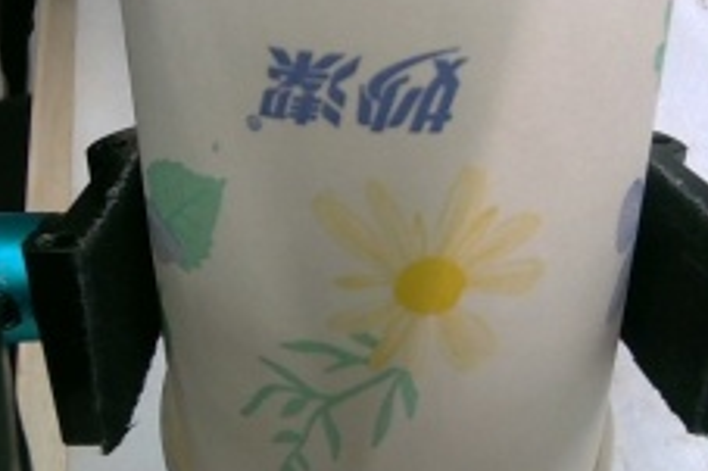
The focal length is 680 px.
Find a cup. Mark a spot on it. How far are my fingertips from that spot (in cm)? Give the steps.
Where the fingertips would meet: pixel (377, 257), depth ≈ 11.2 cm
Cup: pixel (397, 145), depth ≈ 6.7 cm
Ahead = object depth - fingertip depth = 6.7 - 11.2 = -4.5 cm
Right of the fingertips ≈ -0.2 cm
Down from the fingertips ≈ -1.4 cm
Total distance = √(ahead² + right² + down²) = √((-4.5)² + (-0.2)² + (-1.4)²) = 4.7 cm
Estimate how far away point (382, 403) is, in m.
0.078
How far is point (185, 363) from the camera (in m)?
0.088
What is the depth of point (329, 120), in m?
0.066
